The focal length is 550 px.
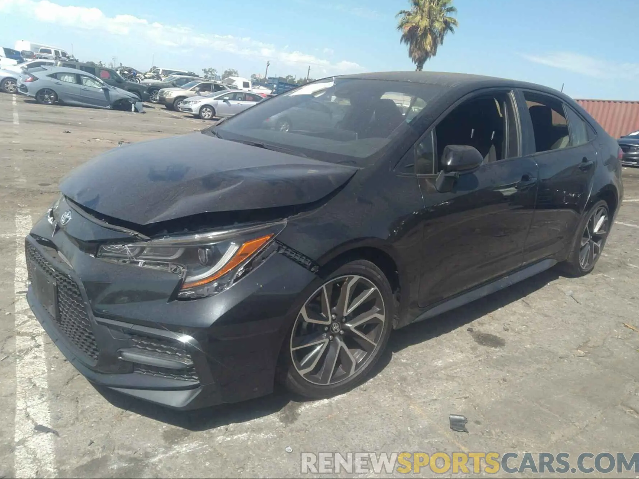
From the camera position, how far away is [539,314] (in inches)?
176

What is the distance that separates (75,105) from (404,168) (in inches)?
829

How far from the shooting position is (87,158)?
9350mm

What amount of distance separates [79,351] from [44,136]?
10407 millimetres

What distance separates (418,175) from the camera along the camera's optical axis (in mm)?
3242

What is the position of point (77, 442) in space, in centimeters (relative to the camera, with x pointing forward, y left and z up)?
(250, 110, -92)

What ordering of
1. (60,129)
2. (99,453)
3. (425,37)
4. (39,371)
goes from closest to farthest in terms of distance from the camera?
1. (99,453)
2. (39,371)
3. (60,129)
4. (425,37)

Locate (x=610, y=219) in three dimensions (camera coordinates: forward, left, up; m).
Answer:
(5.50, -2.88, 0.20)

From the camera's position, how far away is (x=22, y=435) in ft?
8.22

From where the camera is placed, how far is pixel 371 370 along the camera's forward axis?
10.9ft

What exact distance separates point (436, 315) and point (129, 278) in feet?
6.51

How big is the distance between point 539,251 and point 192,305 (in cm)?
313

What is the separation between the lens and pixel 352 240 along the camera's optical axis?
2777 mm

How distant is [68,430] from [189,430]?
1.81ft

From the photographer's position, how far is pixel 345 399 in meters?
3.03

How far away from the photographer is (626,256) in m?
6.35

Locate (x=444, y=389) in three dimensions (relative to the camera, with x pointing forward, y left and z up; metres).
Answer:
(3.24, -0.73, -0.88)

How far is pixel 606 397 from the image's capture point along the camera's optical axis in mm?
3334

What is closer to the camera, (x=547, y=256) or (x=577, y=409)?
(x=577, y=409)

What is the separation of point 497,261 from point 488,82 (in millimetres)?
1276

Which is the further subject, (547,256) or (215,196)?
(547,256)

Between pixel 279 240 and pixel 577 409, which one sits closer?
pixel 279 240

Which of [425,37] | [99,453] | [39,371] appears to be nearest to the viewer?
[99,453]
